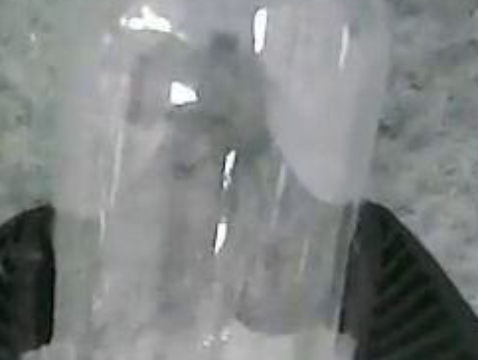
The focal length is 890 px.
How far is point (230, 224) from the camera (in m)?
0.133
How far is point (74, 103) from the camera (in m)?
0.131
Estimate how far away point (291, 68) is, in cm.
12.6
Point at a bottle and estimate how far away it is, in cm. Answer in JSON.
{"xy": [226, 46], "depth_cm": 12.4}
